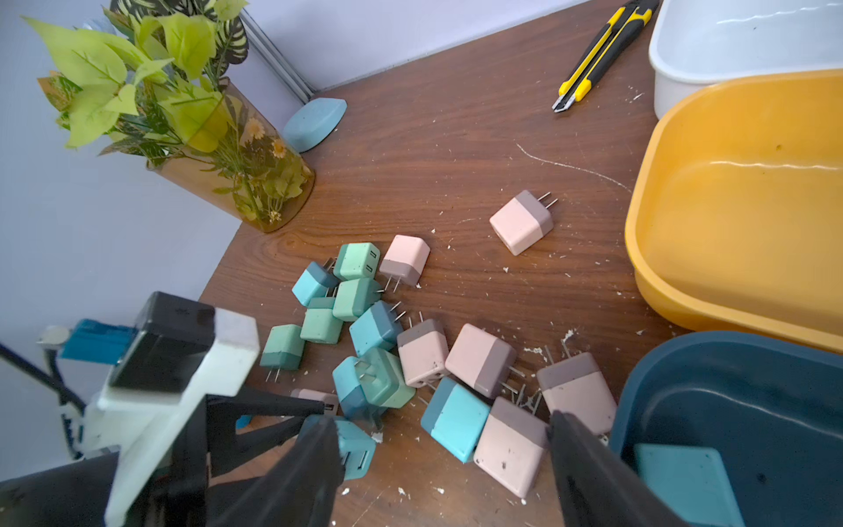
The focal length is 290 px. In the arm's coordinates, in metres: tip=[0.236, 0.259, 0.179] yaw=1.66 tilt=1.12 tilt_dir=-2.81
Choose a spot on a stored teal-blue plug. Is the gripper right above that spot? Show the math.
Stored teal-blue plug: at (685, 480)
Going straight down, the gripper lands at: (530, 460)
Error right in the picture ≈ 0.082 m
Error up in the picture ≈ -0.009 m
Picture right, in the arm's axes = (cos(yaw), sin(yaw)) = (cos(1.66), sin(1.66)) = (-0.089, 0.996)
Picture up, in the arm's axes = (-sin(yaw), cos(yaw)) = (-0.996, -0.089)
Move = error right · picture right + error up · picture up = 0.082 · (-0.089, 0.996) + (-0.009) · (-0.996, -0.089) = (0.002, 0.082) m
New position = tip + move = (0.236, 0.259) + (0.002, 0.082) = (0.238, 0.341) m
Length of the move = √(0.002² + 0.082²) = 0.082 m
Lined up (within 0.02 m)? 0.082 ≥ 0.02, so no
